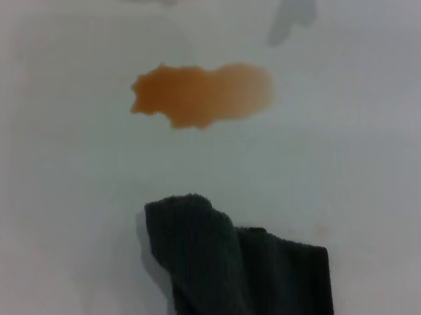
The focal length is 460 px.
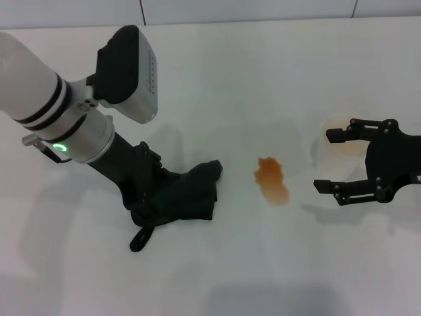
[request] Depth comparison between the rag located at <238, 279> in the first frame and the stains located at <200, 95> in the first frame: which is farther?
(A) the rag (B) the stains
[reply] B
